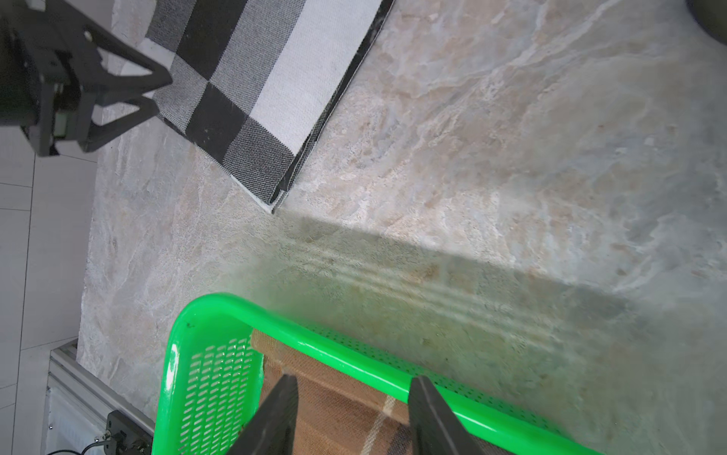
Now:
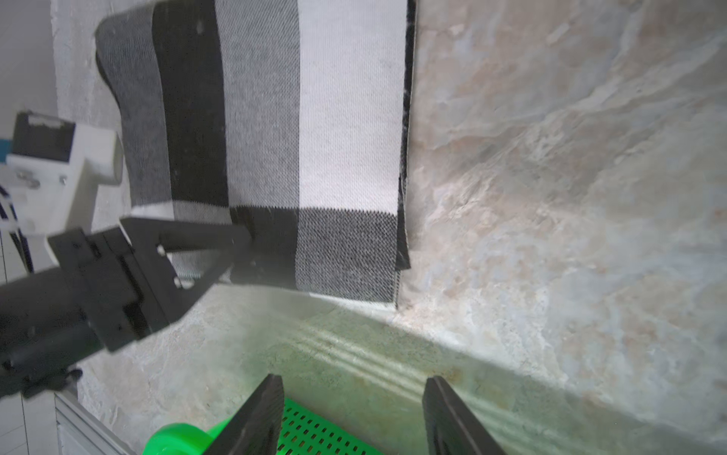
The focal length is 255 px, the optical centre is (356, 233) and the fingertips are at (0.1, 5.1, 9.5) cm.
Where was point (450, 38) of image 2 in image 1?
[428, 22]
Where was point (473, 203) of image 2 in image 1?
[445, 134]
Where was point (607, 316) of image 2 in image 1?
[539, 206]
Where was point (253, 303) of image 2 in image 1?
[267, 234]
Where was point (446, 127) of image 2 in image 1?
[426, 81]
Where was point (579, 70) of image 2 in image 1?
[512, 40]
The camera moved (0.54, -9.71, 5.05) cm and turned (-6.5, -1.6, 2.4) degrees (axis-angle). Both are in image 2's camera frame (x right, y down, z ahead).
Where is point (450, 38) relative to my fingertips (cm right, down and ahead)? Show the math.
In image 1: (428, 22)
Lens distortion: small, but non-square pixels can throw off triangulation
Depth by eye ≈ 16.8 cm
Right of the camera ≈ 6.2 cm
Down from the camera ≈ -12.0 cm
Offset = (right, down, depth) − fingertips = (6.2, -12.0, 16.8) − (0.1, 5.1, 9.5) = (6.1, -17.1, 7.3) cm
Between the fingers? no
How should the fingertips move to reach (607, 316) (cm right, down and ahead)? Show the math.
In image 1: (539, 206)
Lens distortion: small
Without the rotation = (539, 206) rotated by (6.5, 1.6, -2.4) degrees = (552, 167)
Parallax in y = 167 − 316 = -149 px
Pixels from centre = 167 − 233 = -66 px
Depth = (focal length × move down − pixels from centre × move ahead) ÷ parallax = (255 × (-9.71) − (-66) × 5.05) ÷ (-149) = (-2476.05 − (-333.3)) ÷ (-149) = -2142.75 ÷ (-149) = 14.4 cm
Right of the camera ≈ 14.3 cm
Down from the camera ≈ 4.4 cm
Offset = (right, down, depth) − fingertips = (14.3, 4.4, 14.4) − (0.1, 5.1, 9.5) = (14.2, -0.7, 4.9) cm
Between the fingers? no
